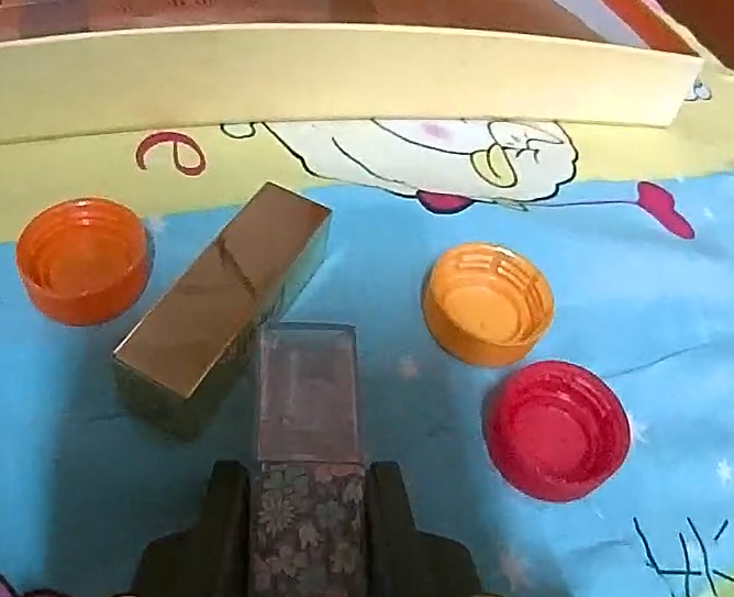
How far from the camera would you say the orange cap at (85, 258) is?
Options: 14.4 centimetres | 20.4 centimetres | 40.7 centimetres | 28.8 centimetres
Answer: 14.4 centimetres
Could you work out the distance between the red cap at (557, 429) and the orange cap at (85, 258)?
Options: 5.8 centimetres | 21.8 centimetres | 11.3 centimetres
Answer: 11.3 centimetres
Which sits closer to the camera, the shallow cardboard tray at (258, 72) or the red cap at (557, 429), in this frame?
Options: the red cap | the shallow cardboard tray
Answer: the red cap
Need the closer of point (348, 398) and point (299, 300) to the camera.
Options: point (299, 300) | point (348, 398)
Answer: point (348, 398)
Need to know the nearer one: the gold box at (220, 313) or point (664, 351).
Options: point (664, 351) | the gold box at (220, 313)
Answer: the gold box at (220, 313)
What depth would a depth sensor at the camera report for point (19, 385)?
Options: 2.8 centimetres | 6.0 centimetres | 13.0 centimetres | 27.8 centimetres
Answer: 13.0 centimetres
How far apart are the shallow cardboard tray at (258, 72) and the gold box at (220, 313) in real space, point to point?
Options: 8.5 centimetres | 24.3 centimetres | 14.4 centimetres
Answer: 8.5 centimetres
